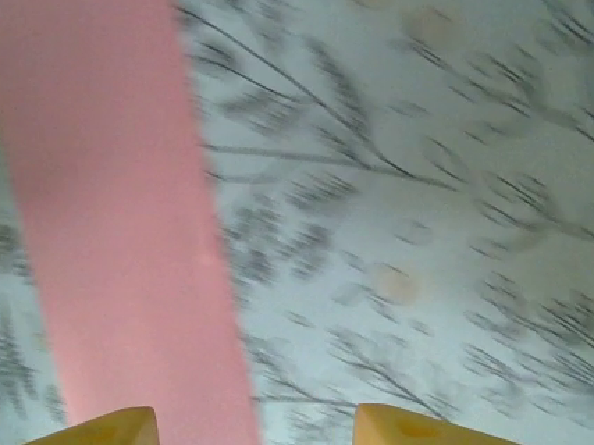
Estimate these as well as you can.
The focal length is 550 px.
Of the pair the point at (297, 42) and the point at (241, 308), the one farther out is the point at (241, 308).
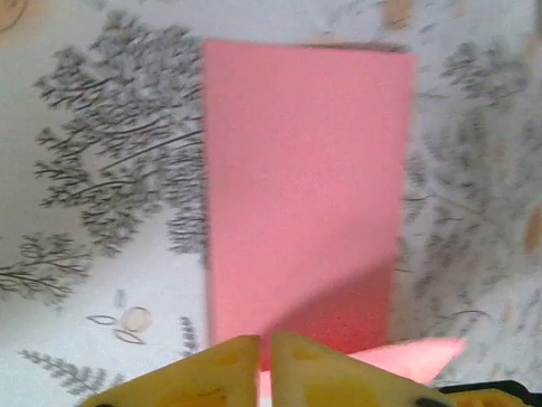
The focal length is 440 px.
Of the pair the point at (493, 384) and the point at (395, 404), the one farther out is the point at (493, 384).
